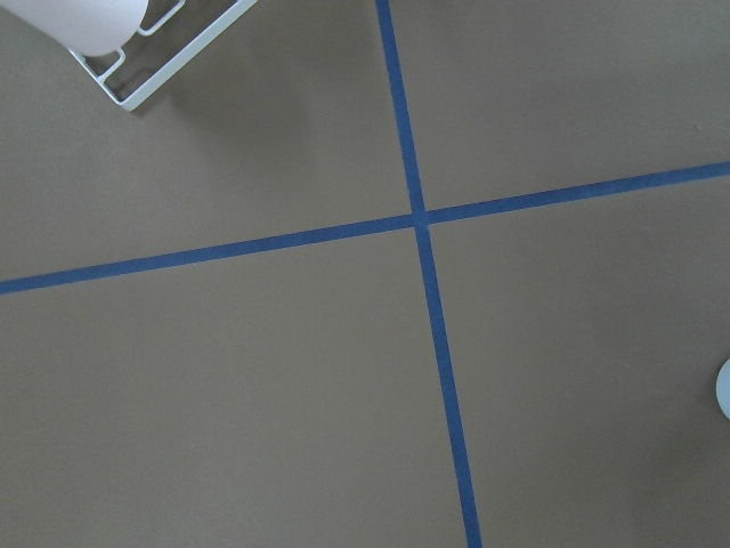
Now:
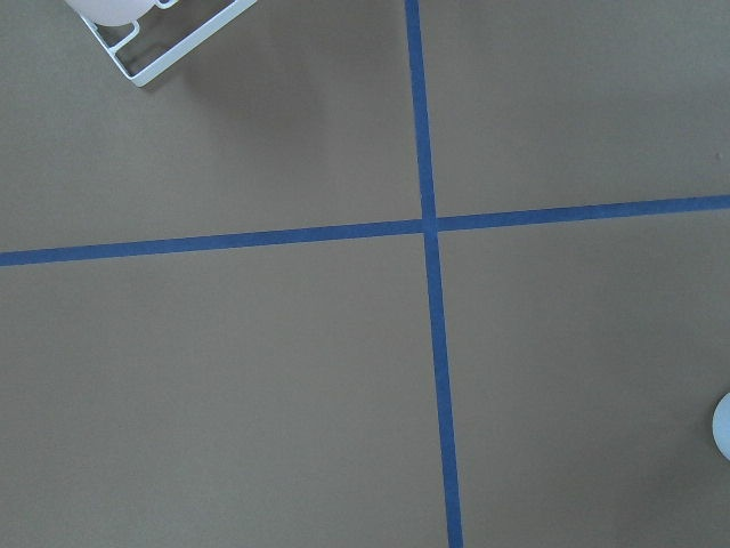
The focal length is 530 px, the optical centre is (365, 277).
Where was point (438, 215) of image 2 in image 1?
[427, 208]
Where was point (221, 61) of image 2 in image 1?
[206, 79]
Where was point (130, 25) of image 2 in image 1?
[116, 53]
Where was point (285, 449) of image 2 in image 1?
[297, 449]
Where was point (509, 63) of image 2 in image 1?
[483, 56]
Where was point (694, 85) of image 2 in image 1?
[665, 60]
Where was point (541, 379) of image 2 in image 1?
[542, 360]
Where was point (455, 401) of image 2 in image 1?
[459, 388]
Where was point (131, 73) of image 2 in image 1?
[121, 99]
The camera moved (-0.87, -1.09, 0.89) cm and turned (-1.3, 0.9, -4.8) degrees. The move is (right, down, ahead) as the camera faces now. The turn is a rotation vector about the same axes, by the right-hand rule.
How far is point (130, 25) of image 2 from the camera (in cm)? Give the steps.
Same point in image 1: (116, 53)
Lens distortion: small
Corrected for the turn = (116, 53) rotated by (1.3, -0.9, 4.8) degrees = (124, 16)
Disparity in y = 16 − 25 = -9 px, too small to triangulate
Depth ≈ 38.9 cm
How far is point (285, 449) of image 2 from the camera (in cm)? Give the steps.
Same point in image 1: (297, 449)
Lens distortion: small
Corrected for the turn = (297, 449) rotated by (1.3, -0.9, 4.8) degrees = (275, 430)
Disparity in y = 430 − 449 = -19 px
Pixels from centre = 430 − 277 = 153 px
Depth = (focal length × move down − pixels from centre × move ahead) / disparity = (530 × (-1.09) − 153 × 0.89) / (-19) = (-577.7 − 136.17) / (-19) = -713.87 / (-19) = 37.6 cm
